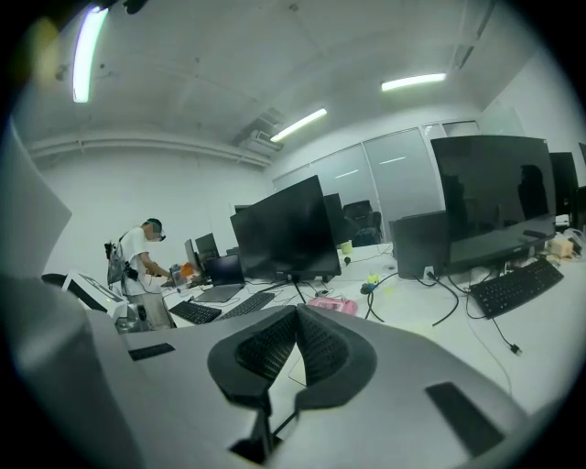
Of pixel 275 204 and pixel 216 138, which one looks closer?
pixel 275 204

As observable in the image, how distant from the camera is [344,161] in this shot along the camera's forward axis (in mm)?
2824

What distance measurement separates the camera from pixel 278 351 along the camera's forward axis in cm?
7.9

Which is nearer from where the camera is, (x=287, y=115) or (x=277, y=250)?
(x=277, y=250)

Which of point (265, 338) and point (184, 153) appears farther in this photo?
point (184, 153)

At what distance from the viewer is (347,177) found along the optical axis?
2863mm

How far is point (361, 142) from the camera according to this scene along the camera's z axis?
8.285 feet

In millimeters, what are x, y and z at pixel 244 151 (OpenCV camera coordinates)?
(-1268, -2104, 3065)

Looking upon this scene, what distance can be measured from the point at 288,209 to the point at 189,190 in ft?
9.27

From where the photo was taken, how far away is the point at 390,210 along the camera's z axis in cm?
250.4

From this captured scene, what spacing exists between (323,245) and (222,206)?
3008 mm

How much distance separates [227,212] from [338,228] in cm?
269.7

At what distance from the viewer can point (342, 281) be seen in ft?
2.18

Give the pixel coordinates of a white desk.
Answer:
(549,332)

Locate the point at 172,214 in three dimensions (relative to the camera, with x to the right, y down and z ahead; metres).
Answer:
(-2.190, -0.379, 2.020)

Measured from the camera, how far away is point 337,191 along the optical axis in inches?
119.73

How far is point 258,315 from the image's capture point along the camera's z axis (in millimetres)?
82

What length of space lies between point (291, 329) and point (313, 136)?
3.95 meters
